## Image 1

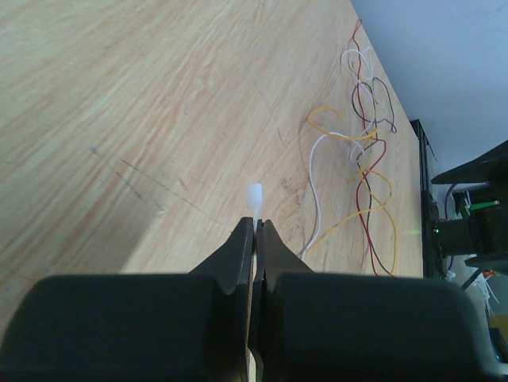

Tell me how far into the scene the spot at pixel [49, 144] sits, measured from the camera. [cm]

about 13.1 cm

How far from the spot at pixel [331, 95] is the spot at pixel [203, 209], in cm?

about 26.1 cm

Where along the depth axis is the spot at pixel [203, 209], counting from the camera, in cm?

about 18.6 cm

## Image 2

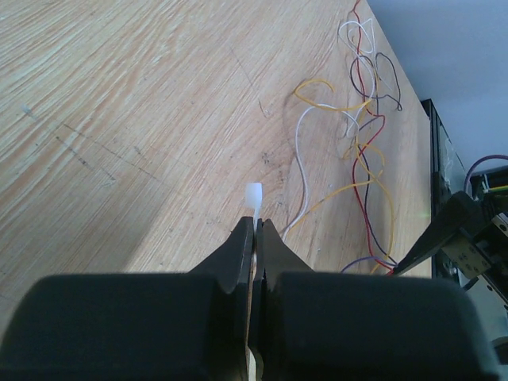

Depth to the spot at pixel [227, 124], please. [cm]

about 21.8 cm

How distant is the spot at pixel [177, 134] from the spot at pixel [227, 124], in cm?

about 4.3 cm

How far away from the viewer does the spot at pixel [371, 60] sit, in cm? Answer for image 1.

about 55.0 cm

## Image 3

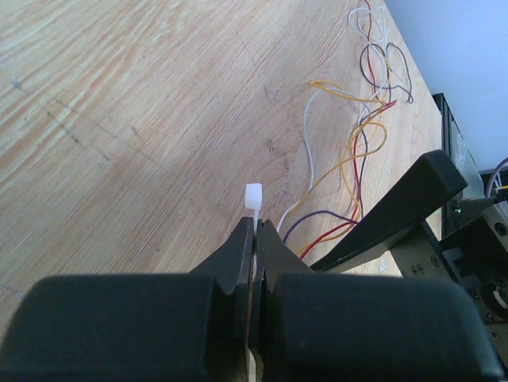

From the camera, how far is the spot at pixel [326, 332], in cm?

about 3.1 cm

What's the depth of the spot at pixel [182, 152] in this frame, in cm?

about 17.5 cm

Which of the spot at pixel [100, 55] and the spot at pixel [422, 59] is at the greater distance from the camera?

the spot at pixel [422, 59]

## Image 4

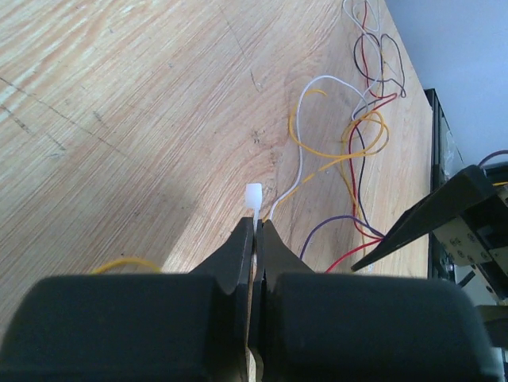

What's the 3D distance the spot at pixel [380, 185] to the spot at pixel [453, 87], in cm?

about 45.7 cm

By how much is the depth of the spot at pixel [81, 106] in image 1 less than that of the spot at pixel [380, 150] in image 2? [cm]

27.2 cm

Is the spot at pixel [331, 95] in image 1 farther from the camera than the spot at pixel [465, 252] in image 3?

yes

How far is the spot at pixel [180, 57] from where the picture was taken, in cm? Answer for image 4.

about 17.5 cm

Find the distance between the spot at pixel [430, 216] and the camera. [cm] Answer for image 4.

about 21.3 cm

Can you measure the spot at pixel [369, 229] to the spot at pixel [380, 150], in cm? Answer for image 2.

about 13.3 cm

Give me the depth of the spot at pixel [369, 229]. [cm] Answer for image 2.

about 33.8 cm

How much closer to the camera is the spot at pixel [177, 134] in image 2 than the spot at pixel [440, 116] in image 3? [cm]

44.8 cm

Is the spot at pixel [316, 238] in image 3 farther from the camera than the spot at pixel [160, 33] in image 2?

yes

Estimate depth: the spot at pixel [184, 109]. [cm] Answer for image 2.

about 19.3 cm

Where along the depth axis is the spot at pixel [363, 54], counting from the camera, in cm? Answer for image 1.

about 51.5 cm

